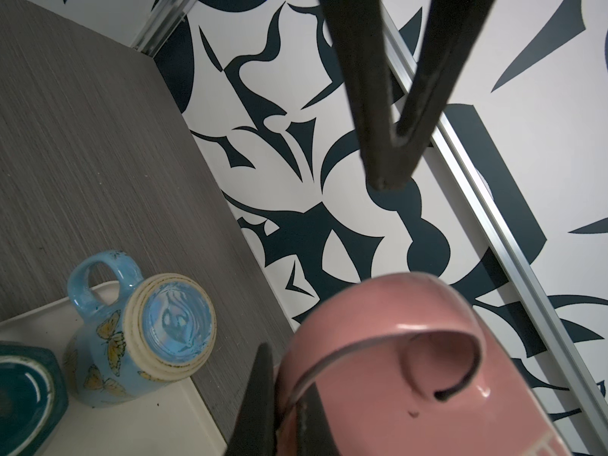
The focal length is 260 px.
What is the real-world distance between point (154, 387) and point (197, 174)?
38.5 centimetres

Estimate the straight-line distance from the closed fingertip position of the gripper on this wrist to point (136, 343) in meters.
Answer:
0.151

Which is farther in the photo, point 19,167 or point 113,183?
point 113,183

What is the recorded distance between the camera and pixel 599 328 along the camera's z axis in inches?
15.80

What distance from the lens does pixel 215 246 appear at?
18.06 inches

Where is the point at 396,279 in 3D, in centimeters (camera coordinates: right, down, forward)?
(2.8, 1.4, 7.7)

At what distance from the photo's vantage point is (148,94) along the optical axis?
492 millimetres

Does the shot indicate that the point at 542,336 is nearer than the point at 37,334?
No

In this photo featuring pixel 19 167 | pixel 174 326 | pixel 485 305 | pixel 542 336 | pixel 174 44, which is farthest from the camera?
pixel 174 44

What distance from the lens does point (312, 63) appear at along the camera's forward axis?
482 millimetres

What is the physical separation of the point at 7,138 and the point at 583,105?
72.0 cm

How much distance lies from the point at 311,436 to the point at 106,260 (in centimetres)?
22.5

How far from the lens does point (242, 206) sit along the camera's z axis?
0.579m

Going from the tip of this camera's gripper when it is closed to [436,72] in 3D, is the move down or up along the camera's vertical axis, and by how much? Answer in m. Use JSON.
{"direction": "up", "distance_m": 0.093}

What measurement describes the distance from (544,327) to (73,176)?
69.1 centimetres

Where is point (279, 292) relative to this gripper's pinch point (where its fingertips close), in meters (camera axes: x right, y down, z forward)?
(-0.055, 0.086, 0.488)

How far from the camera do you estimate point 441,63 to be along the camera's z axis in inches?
2.87

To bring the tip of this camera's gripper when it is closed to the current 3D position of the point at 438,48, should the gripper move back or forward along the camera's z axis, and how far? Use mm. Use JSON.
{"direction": "back", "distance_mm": 21}

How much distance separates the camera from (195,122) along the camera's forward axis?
22.99 inches

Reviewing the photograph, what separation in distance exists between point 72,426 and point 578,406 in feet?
2.285

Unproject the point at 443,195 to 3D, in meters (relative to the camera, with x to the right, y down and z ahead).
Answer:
(0.241, -0.053, 0.447)

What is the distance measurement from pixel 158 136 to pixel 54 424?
1.430ft

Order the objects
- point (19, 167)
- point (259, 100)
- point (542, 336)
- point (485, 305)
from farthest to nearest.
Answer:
point (259, 100) > point (485, 305) > point (542, 336) > point (19, 167)

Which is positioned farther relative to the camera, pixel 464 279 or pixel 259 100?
pixel 259 100

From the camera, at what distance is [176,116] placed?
0.531 meters

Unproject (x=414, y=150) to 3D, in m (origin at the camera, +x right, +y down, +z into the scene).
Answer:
(0.035, -0.023, 0.082)

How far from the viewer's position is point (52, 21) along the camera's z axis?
384mm
